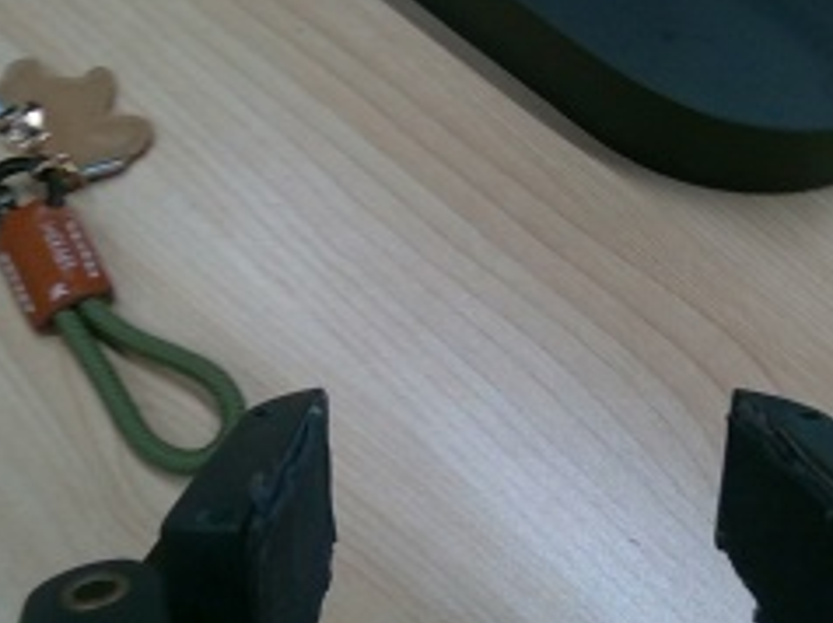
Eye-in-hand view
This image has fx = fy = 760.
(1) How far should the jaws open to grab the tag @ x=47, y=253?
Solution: approximately 1.0 inches
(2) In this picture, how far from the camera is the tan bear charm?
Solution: approximately 9.5 inches
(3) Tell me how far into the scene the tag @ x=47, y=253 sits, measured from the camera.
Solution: approximately 8.4 inches
